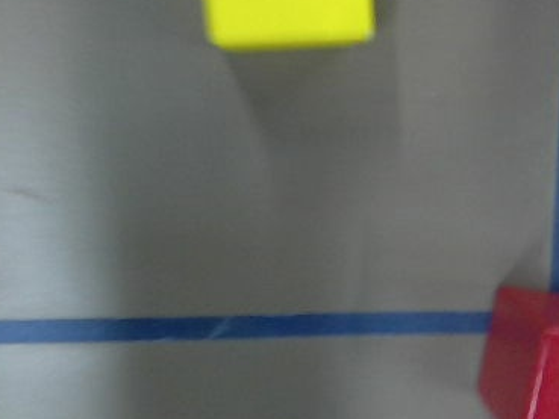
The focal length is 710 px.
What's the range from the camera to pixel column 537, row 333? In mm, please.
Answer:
269 mm
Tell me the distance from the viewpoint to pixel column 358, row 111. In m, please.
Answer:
0.291 m
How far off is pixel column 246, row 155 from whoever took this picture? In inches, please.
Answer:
11.6 in
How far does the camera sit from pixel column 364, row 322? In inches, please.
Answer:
12.3 in
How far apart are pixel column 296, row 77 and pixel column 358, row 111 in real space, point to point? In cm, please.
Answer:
2.9 cm
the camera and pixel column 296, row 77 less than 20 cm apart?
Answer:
no
